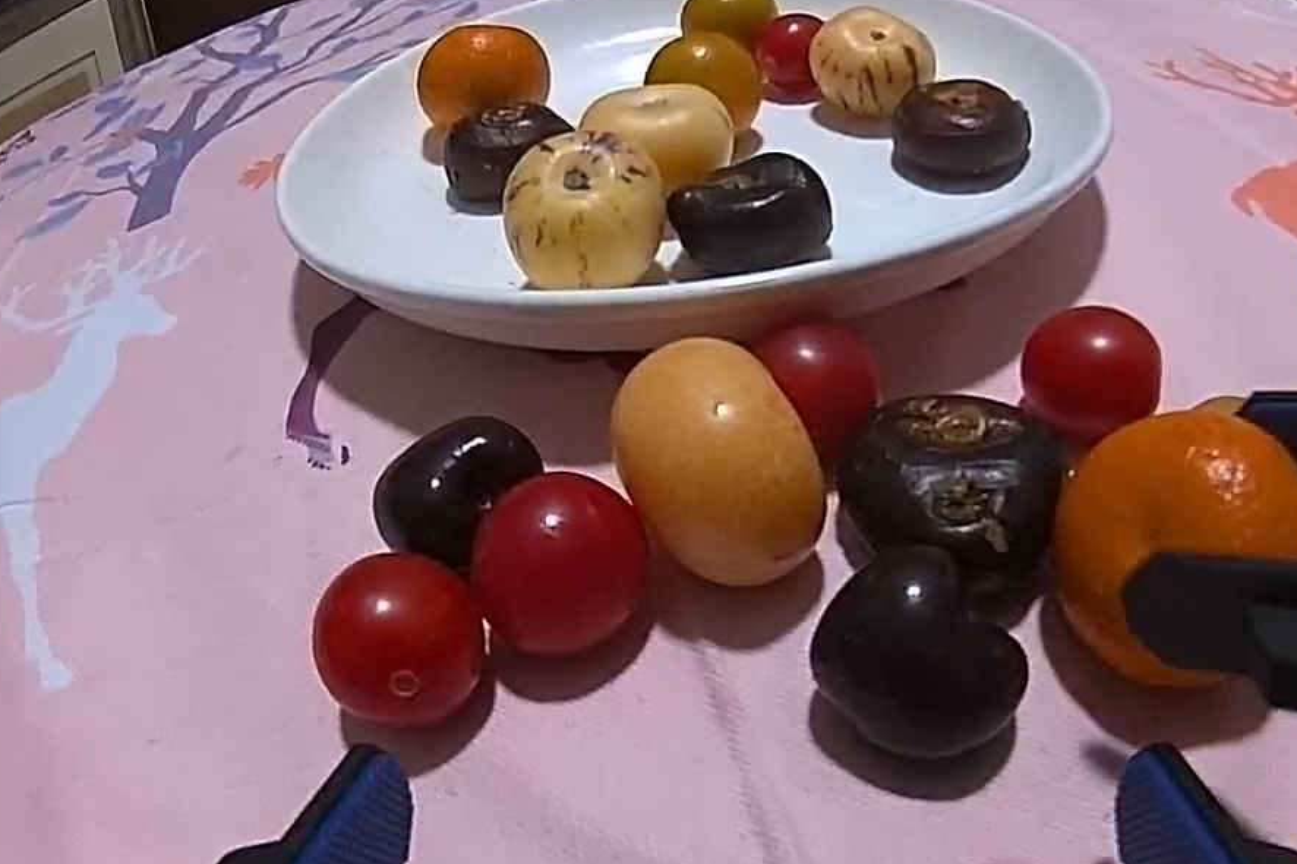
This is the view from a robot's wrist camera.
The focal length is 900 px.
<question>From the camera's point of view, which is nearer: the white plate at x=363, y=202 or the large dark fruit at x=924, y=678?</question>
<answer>large dark fruit</answer>
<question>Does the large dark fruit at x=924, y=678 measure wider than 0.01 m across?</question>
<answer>Yes.</answer>
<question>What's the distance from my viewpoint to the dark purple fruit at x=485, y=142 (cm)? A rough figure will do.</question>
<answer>25</answer>
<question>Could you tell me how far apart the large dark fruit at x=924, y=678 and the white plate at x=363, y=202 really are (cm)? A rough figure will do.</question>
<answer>23</answer>
